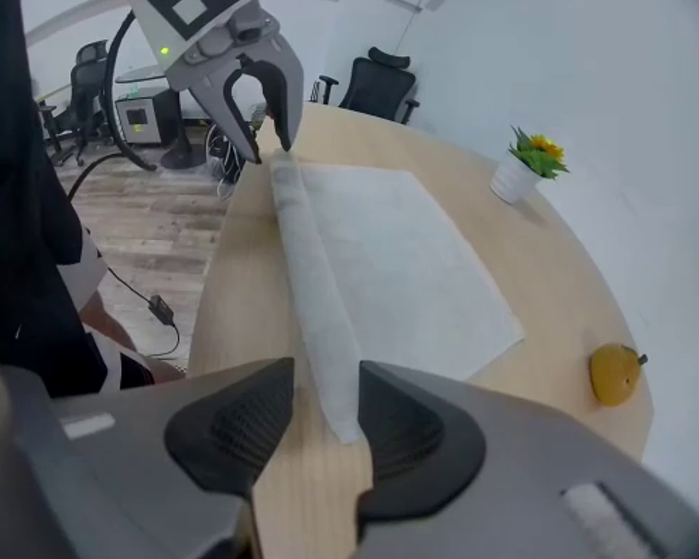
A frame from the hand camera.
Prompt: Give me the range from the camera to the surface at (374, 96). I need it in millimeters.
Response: 1370 mm

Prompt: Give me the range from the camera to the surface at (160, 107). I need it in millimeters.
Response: 990 mm

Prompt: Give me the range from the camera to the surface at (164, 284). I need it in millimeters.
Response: 819 mm

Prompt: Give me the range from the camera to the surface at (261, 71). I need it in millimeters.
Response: 134 mm

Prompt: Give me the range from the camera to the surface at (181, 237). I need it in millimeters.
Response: 969 mm

